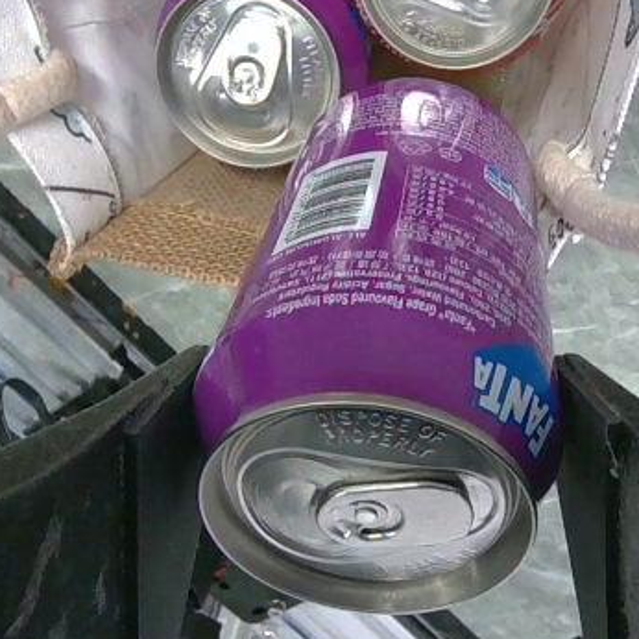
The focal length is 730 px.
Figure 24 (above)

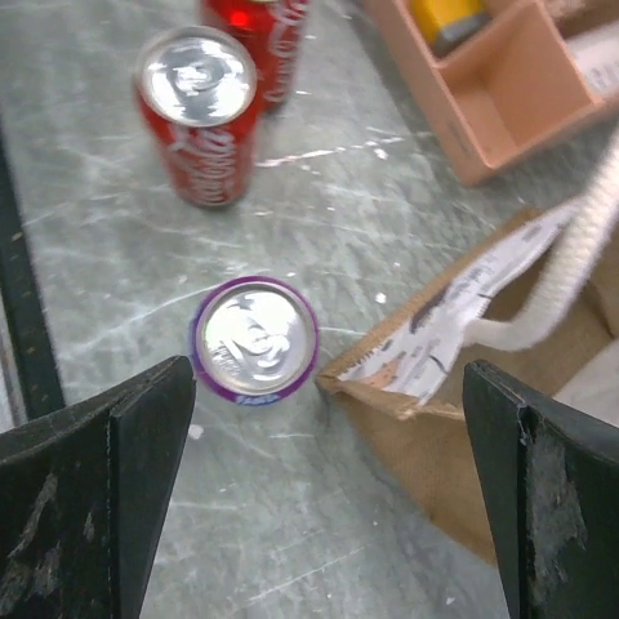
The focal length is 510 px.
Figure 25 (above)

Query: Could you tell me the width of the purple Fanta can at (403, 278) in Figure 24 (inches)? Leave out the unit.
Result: 2.3
